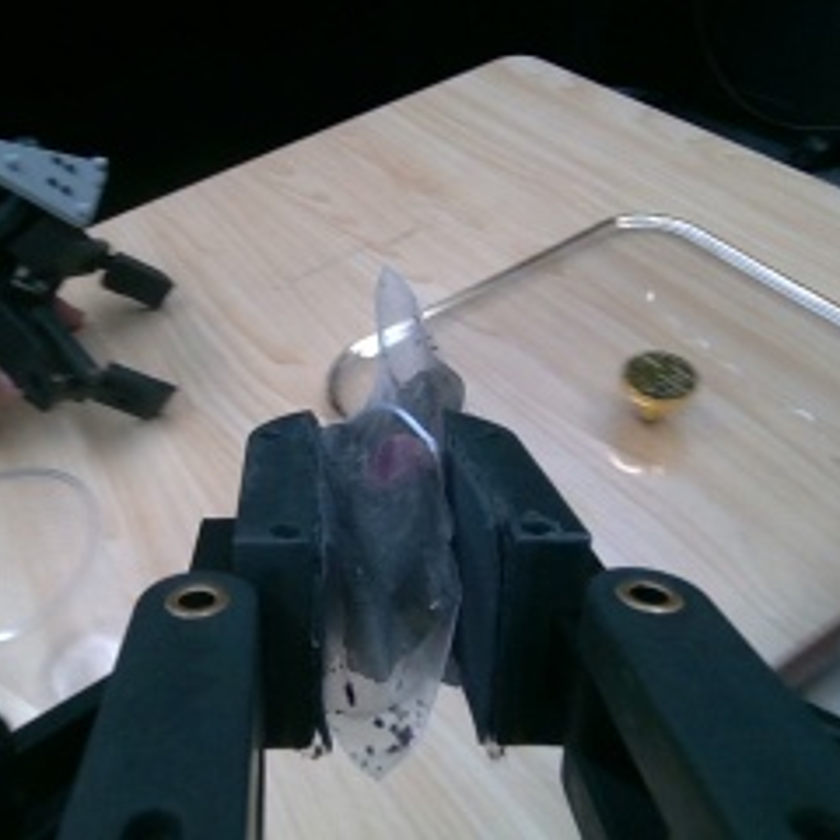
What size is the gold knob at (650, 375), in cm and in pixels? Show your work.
True size ≈ 3.0 cm
Opposite edges: (632, 357), (679, 404)
Size in the image = √((679 − 632)² + (404 − 357)²) = 66 px
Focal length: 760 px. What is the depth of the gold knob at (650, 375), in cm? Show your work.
Distance = focal length × true size / size in the image = 760 × 3.0 / 66 = 34.5 cm
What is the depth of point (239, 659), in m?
0.06
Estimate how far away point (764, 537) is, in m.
0.31
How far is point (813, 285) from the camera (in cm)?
40.9
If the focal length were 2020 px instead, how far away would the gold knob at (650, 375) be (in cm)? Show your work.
Distance = focal length × true size / size in the image = 2020 × 3.0 / 66 = 91.8 cm
